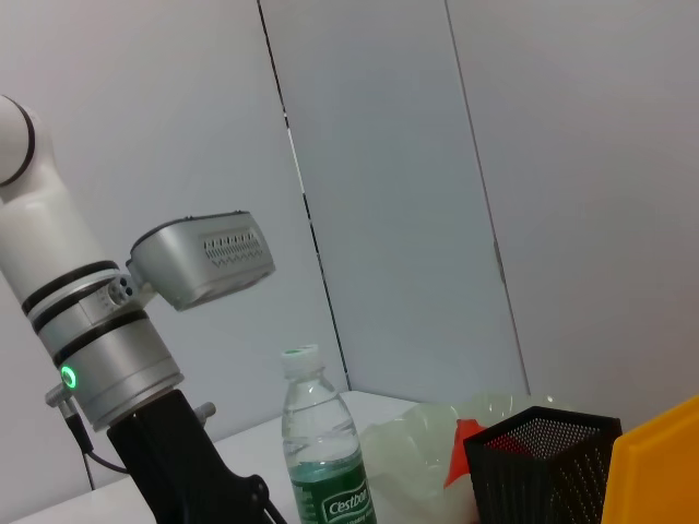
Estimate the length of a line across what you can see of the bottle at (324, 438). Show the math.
True size ≈ 5.7 cm
Edge pixels: (284, 447), (356, 431)
Apparent size = √((356 - 284)² + (447 - 431)²) = 74 px
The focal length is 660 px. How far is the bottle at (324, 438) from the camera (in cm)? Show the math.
Distance = focal length · true size / apparent size = 660 · 5.7 / 74 = 50.8 cm
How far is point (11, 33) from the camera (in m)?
0.859
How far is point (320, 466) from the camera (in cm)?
49.9
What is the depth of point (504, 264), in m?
0.724
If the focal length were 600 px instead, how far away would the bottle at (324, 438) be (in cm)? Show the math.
Distance = focal length · true size / apparent size = 600 · 5.7 / 74 = 46.2 cm
